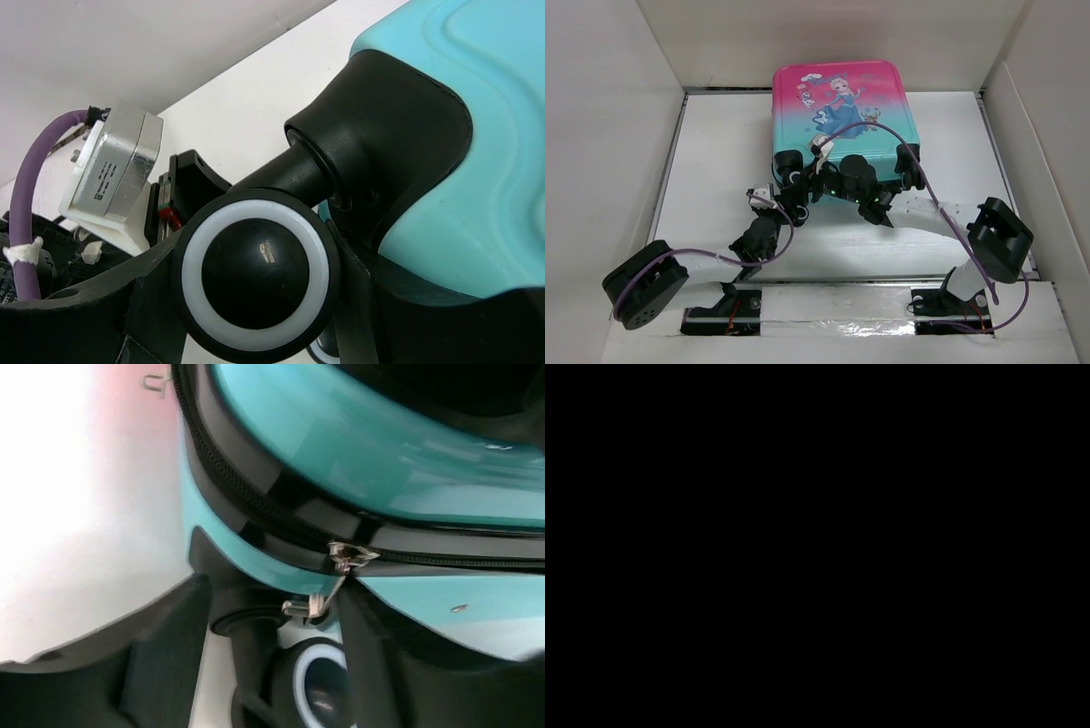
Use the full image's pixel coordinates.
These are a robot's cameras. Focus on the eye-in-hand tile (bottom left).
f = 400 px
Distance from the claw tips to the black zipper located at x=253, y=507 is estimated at 3.6 centimetres.
